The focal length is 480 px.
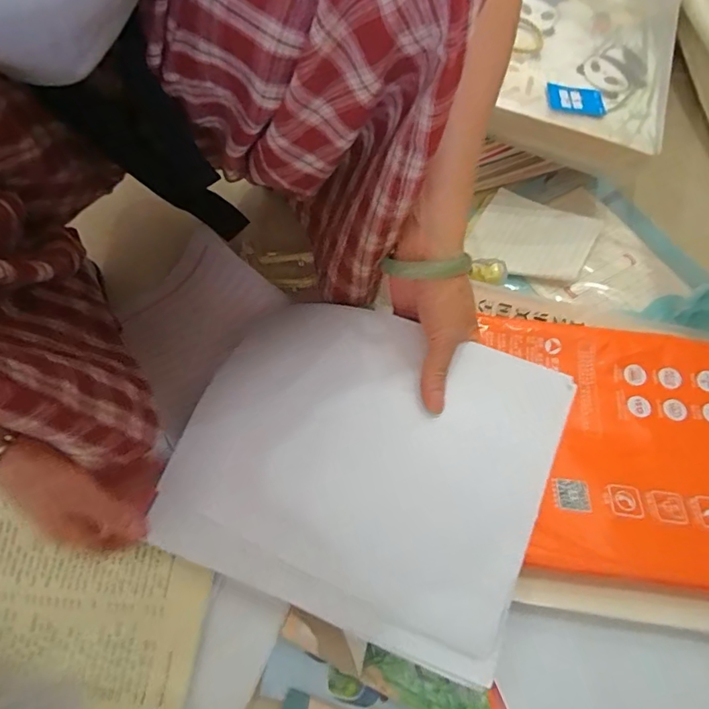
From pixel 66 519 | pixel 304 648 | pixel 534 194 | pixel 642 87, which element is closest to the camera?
pixel 66 519

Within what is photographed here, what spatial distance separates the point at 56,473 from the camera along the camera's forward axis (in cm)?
34.0

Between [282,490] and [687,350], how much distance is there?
1.285 ft

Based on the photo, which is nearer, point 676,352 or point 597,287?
point 676,352

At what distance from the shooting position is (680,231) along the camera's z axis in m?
0.578

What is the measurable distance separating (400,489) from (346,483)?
0.142 ft

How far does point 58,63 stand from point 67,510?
280 millimetres

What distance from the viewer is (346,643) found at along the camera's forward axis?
378 millimetres

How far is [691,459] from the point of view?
1.347 feet

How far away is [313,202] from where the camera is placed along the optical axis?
1.550ft

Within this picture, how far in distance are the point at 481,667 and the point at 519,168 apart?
0.493m

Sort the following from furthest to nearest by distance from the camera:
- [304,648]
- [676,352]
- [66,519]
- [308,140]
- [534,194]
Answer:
[534,194] > [676,352] > [304,648] > [66,519] > [308,140]

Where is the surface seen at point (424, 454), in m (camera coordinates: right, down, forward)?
(0.054, 0.077, 0.375)

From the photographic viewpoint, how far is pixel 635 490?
0.394 meters

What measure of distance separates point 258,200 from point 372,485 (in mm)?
411

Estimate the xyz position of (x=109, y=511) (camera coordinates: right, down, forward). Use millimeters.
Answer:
(-184, 118, 361)

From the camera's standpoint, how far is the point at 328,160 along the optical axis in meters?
0.305

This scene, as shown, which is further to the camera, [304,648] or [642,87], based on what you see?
[642,87]

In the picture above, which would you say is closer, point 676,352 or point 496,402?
point 496,402

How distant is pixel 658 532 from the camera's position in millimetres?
378

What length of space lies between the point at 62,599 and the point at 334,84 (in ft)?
1.465

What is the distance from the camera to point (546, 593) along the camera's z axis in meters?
0.369

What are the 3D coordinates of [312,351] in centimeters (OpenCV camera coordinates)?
(-3.7, -0.3, 42.5)
